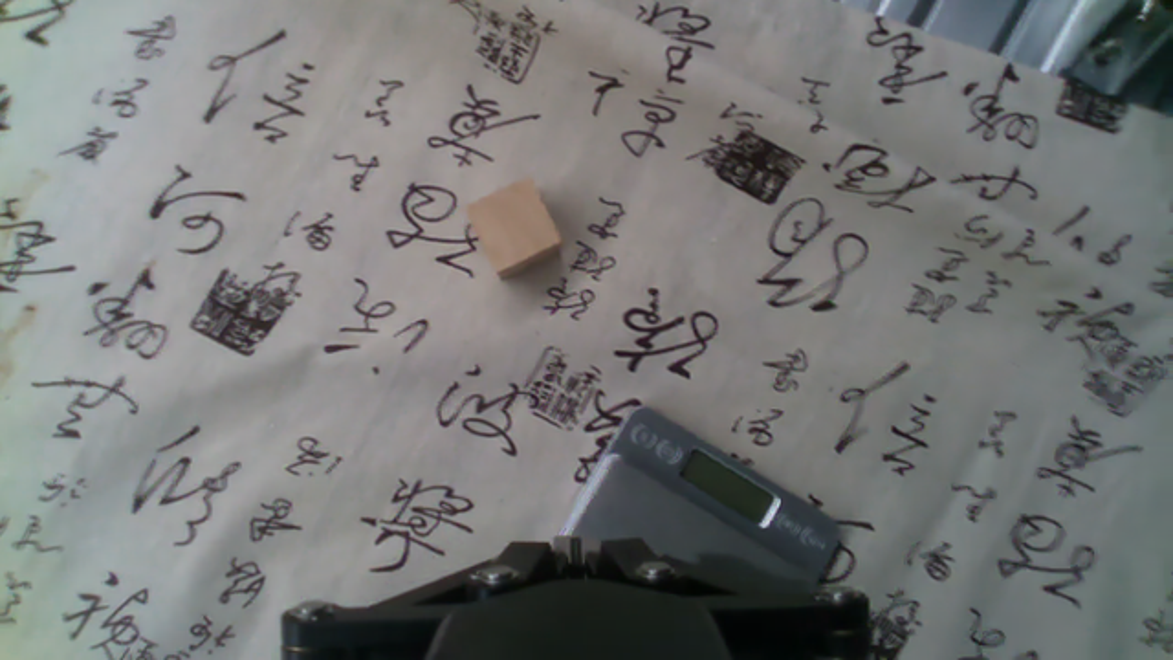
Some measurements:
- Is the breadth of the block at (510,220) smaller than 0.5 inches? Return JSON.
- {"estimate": false}
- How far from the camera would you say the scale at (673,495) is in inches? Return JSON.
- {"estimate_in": 13.9}
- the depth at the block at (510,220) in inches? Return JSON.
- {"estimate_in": 13.2}
